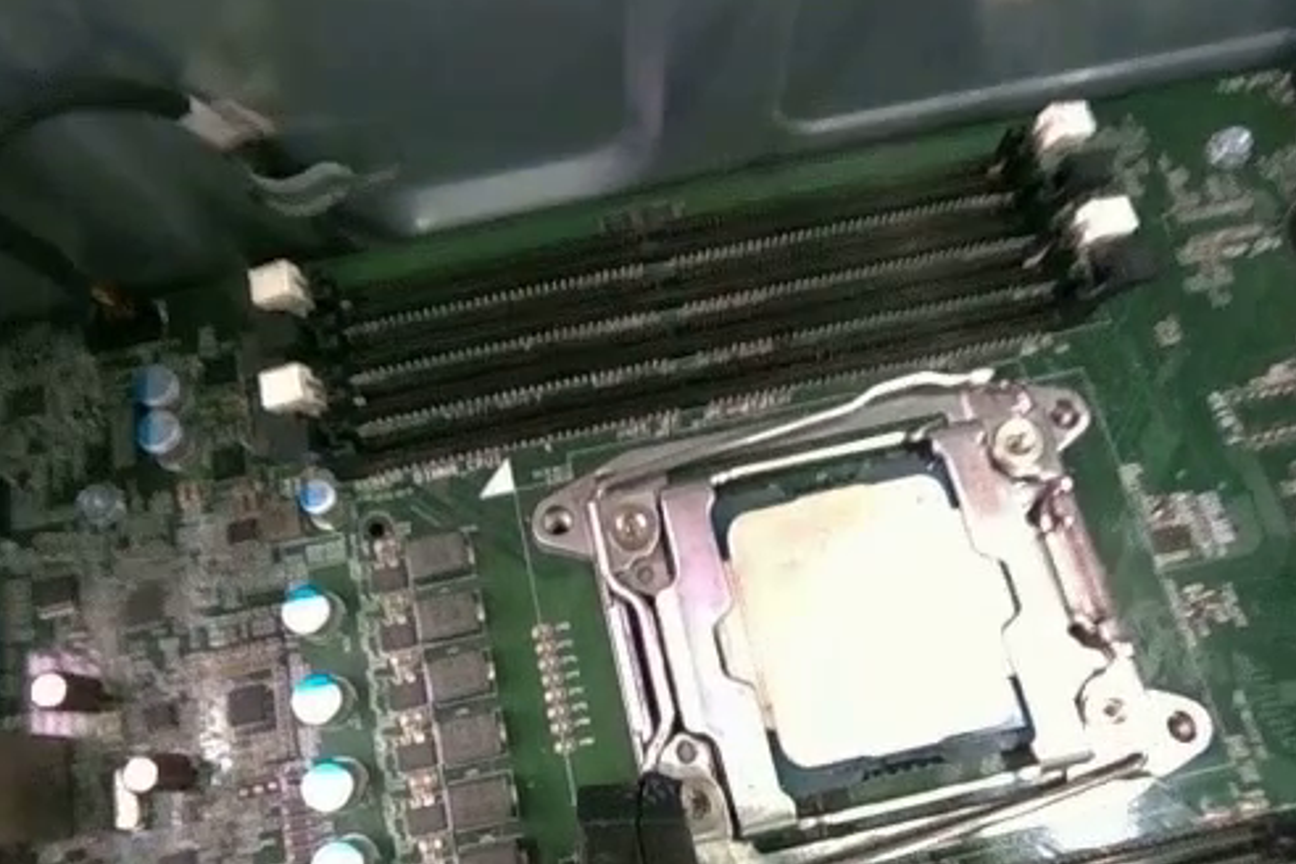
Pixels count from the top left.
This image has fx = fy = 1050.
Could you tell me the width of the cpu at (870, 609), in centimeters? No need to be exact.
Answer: About 5 centimeters.
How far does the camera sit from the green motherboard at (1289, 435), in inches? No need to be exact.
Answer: About 7 inches.
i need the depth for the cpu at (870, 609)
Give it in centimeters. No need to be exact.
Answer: About 17 centimeters.
